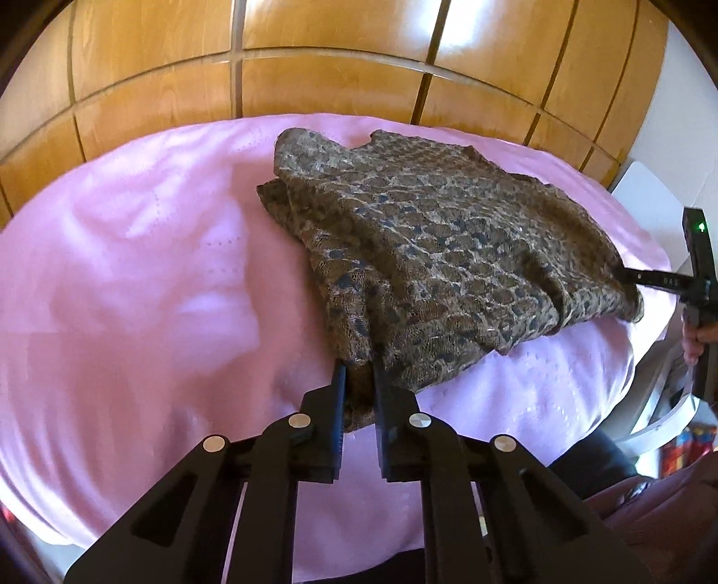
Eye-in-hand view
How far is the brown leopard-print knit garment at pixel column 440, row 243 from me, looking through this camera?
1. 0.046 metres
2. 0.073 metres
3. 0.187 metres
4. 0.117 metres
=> 3.
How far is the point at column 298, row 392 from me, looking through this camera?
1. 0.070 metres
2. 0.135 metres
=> 2.
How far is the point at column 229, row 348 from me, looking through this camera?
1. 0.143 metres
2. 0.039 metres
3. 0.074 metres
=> 1.
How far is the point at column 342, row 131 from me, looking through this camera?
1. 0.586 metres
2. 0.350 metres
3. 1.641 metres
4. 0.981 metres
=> 2.
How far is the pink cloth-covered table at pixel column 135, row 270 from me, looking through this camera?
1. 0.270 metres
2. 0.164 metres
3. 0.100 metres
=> 2.
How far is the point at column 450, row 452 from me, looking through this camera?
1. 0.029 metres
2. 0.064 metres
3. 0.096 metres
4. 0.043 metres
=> 2.
